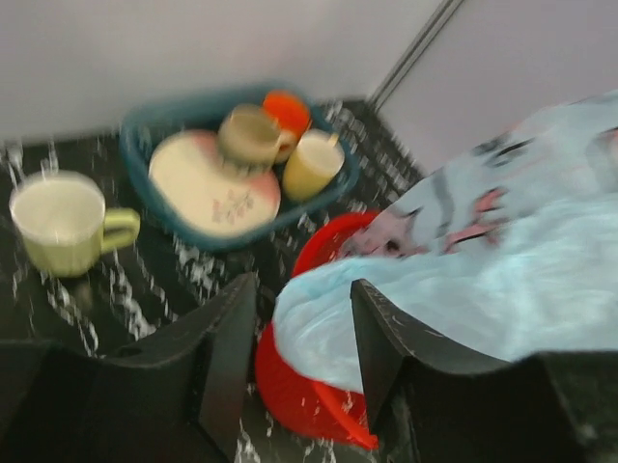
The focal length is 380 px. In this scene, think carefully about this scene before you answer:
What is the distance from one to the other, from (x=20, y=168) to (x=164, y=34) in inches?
10.41

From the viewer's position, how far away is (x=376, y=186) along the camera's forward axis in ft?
2.638

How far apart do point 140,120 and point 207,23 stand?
6.51 inches

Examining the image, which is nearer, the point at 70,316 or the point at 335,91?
the point at 70,316

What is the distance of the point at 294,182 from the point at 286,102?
0.151 metres

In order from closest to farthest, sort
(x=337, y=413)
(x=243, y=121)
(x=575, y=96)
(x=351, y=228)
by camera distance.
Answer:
1. (x=337, y=413)
2. (x=351, y=228)
3. (x=243, y=121)
4. (x=575, y=96)

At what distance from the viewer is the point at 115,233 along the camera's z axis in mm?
460

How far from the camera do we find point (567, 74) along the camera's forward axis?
27.27 inches

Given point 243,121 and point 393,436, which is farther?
point 243,121

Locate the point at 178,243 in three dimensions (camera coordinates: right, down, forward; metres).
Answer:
(-0.192, 0.012, 0.546)

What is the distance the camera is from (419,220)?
0.337 m

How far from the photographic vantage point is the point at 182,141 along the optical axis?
618 mm

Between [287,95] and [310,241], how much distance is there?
1.328 feet

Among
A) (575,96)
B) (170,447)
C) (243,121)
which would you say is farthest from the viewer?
(575,96)

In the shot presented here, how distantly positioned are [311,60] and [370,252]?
1.622ft

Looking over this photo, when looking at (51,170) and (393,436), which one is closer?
(393,436)

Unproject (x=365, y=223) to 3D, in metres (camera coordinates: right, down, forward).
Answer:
(0.062, -0.013, 0.427)

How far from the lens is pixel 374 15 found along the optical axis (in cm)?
70.7

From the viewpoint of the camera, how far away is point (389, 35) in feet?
2.594

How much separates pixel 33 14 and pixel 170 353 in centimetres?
48.6

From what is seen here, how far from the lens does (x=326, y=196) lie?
60.7cm

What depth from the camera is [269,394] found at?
449 millimetres

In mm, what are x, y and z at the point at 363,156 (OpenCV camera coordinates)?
(118, -174, 835)
